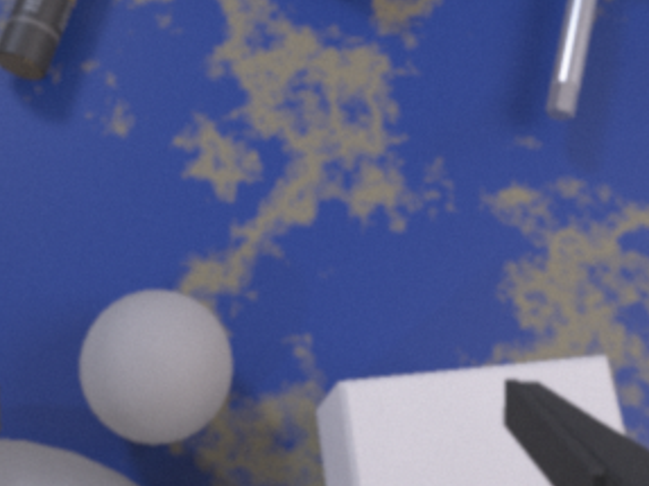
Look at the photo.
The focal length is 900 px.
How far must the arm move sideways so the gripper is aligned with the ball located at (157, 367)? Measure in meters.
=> Taken left-right from the claw, the ball located at (157, 367) is located 0.021m left.
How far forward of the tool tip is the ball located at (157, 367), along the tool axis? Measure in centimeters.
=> Only counting the approach direction, the ball located at (157, 367) is forward of the fingertip plane by 7.9cm.
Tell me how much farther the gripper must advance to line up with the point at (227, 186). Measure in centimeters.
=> In the gripper's forward direction, the gap from the tips to the point at (227, 186) measures 14.7cm.
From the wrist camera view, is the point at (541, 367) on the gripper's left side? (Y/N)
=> N
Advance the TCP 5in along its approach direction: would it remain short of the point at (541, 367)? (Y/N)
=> N
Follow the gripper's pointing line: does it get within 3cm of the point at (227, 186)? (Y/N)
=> Y
